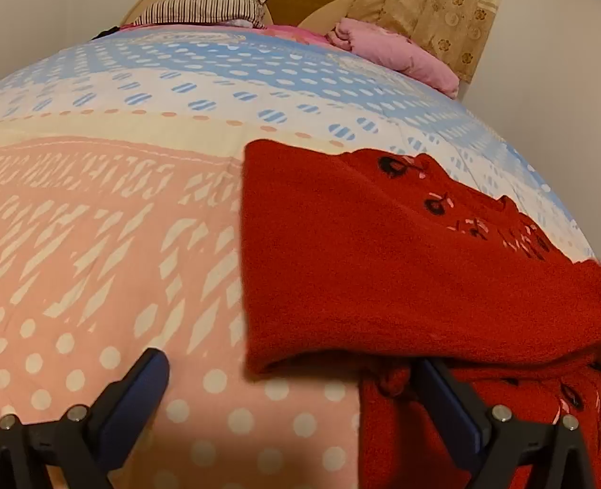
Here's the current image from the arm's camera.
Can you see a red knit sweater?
Yep.
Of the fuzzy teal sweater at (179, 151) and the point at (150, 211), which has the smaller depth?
Not found.
